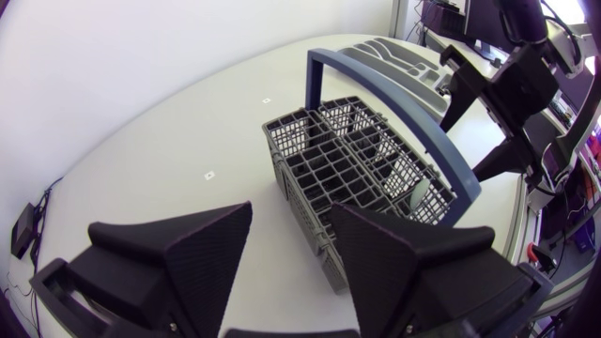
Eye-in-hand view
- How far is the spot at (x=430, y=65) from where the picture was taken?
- I'd say 0.555 meters.
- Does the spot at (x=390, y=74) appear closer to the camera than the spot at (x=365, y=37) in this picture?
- Yep
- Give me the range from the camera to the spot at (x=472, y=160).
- Depth: 0.342 meters.
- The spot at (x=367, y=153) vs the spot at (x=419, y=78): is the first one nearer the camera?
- Yep
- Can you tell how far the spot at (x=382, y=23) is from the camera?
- About 1.069 meters.
